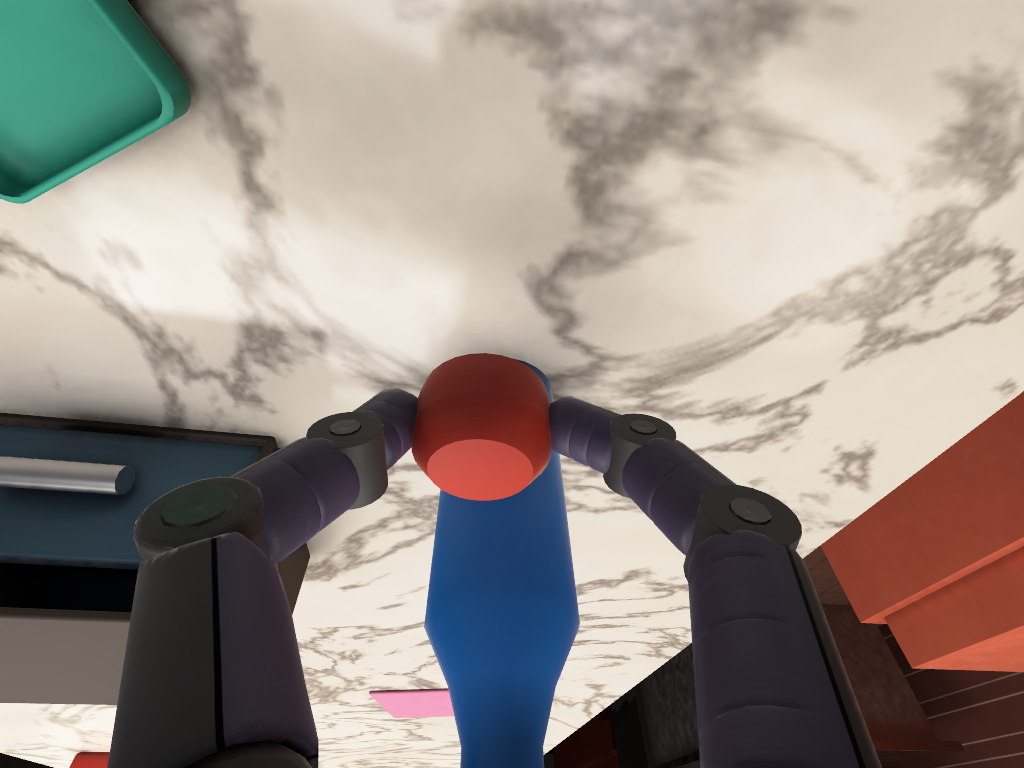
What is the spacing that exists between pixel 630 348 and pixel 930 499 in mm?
2077

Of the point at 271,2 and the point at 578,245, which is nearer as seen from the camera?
the point at 271,2

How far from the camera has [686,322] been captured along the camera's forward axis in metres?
0.243

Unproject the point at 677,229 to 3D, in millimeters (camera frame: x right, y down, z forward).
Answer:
(74, -69, 207)

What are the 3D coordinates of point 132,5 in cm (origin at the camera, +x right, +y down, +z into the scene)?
(-12.3, -12.2, 15.0)

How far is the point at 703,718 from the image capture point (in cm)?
6.1

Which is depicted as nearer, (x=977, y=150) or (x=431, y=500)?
(x=977, y=150)

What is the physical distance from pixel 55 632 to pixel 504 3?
334 mm

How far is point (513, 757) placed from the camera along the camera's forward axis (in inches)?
5.77

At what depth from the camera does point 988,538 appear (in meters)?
1.492

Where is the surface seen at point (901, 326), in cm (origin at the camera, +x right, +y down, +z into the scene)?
(20.7, -3.1, 24.7)

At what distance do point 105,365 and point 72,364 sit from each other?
17mm

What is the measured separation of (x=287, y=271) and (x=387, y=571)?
32.5cm

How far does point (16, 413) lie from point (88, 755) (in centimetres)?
136.0

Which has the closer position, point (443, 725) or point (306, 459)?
point (306, 459)

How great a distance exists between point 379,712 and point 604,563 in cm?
69.2

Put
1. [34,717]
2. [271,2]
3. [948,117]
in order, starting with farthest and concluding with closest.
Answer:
[34,717] → [948,117] → [271,2]

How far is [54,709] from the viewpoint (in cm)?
80.5

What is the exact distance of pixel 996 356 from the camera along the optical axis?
0.264m

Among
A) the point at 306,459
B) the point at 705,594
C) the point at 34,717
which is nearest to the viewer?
the point at 705,594

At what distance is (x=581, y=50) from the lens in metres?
0.161

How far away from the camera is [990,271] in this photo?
225 millimetres

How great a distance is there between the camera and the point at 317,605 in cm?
50.1
